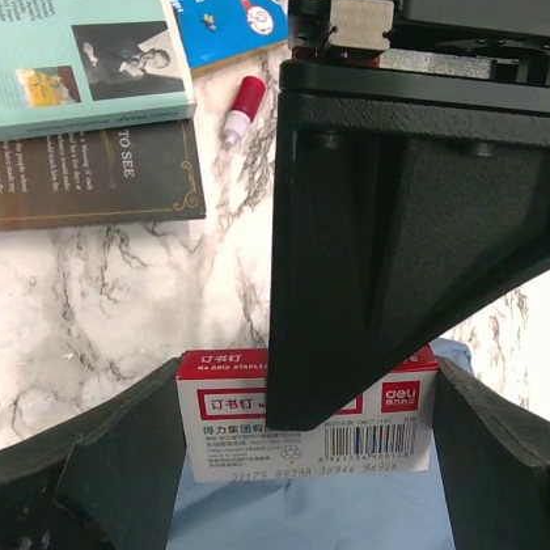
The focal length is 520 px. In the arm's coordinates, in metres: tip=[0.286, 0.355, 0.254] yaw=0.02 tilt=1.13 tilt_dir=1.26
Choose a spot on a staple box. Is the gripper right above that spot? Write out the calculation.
Staple box: at (356, 448)
Going straight down, the gripper lands at: (313, 369)
Gap right in the image ≈ 0.007 m
Gap up in the image ≈ -0.022 m
Image right, in the arm's axes = (cos(yaw), sin(yaw)) = (cos(0.02), sin(0.02)) = (1.000, 0.020)
Image up, in the arm's axes = (-sin(yaw), cos(yaw)) = (-0.020, 1.000)
Move = gap right × image right + gap up × image up = 0.007 × (1.000, 0.020) + (-0.022) × (-0.020, 1.000) = (0.007, -0.022) m
New position = tip + move = (0.286, 0.355) + (0.007, -0.022) = (0.293, 0.333) m
Distance to move = √(0.007² + (-0.022)²) = 0.023 m
Lined up (within 0.02 m)? 0.023 ≥ 0.02, so no
